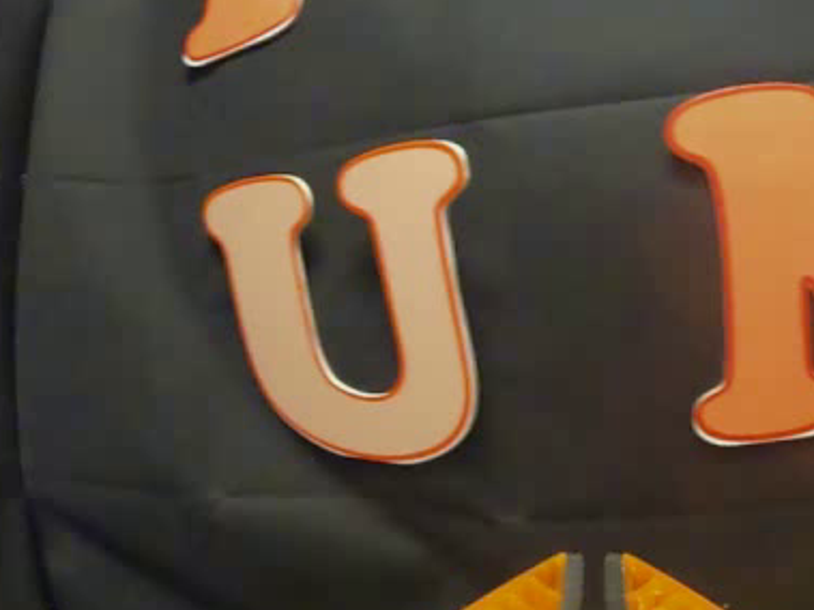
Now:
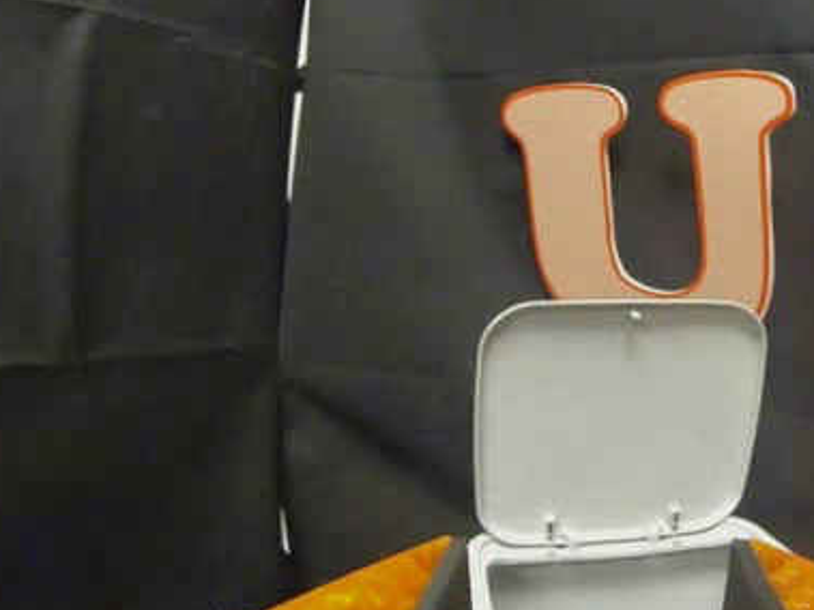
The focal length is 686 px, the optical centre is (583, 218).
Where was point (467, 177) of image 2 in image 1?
[177, 283]
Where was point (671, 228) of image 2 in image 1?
[367, 324]
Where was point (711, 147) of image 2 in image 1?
[391, 230]
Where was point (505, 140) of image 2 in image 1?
[208, 242]
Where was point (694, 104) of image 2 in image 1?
[370, 185]
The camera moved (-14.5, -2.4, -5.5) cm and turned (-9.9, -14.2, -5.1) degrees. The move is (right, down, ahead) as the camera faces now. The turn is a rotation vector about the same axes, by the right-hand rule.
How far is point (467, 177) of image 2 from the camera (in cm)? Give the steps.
In image 1: (177, 283)
Lens distortion: too large to triangulate
Estimated depth: about 86.3 cm
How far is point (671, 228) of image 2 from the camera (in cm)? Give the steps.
In image 1: (367, 324)
Lens distortion: too large to triangulate
Estimated depth: about 74.7 cm
